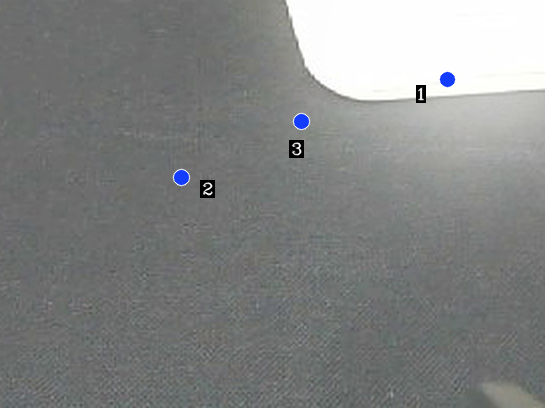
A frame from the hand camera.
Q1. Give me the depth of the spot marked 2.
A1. About 41.5 centimetres

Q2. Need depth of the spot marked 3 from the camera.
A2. About 44.0 centimetres

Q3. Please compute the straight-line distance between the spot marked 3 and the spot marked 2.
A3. About 5.3 centimetres

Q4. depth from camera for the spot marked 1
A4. About 44.2 centimetres

